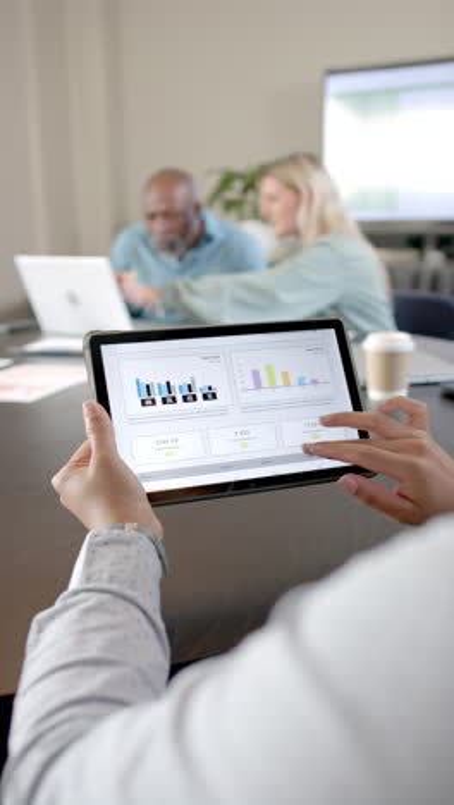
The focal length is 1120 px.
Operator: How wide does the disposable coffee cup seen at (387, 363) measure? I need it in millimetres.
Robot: 75 millimetres
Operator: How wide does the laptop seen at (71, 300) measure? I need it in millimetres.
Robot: 312 millimetres
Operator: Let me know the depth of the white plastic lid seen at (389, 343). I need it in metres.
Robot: 2.012 metres
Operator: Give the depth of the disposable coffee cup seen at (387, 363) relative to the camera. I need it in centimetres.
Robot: 202.8 centimetres
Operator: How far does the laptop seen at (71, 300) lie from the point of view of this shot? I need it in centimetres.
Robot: 259.1 centimetres
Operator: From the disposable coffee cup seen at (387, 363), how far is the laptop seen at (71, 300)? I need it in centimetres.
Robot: 87.8 centimetres
